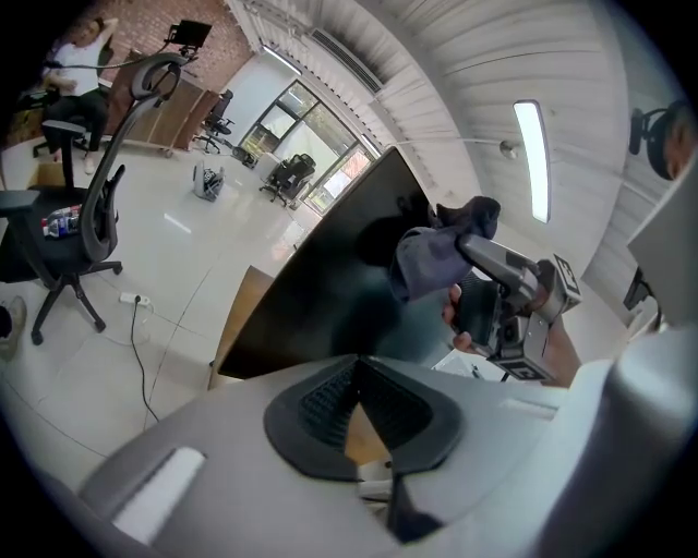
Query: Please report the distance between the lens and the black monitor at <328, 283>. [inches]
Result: 6.6
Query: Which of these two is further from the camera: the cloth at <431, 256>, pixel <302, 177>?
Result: pixel <302, 177>
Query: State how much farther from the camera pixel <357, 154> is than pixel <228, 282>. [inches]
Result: 125.5
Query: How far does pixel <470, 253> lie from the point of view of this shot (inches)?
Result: 6.0
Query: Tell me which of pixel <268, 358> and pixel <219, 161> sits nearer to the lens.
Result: pixel <268, 358>
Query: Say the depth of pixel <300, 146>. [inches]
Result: 148.5
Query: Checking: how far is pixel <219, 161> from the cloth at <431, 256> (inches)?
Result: 156.5
